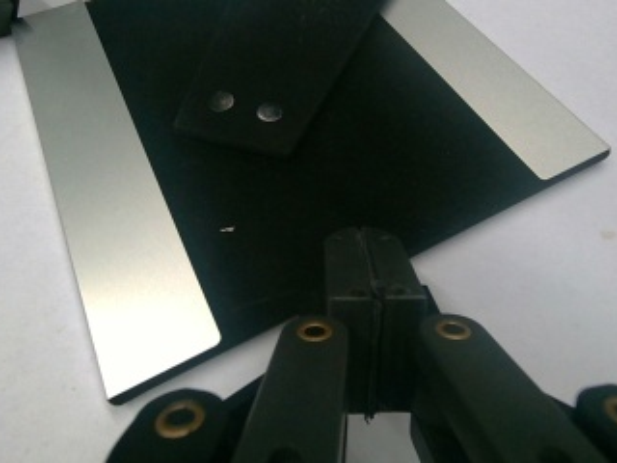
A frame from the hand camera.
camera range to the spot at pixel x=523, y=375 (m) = 0.057
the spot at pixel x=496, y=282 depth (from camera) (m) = 0.115
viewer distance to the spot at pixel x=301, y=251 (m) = 0.098
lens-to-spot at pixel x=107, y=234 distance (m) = 0.123
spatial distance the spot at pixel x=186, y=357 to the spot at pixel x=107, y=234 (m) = 0.045
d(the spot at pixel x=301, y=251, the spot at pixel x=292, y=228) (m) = 0.007
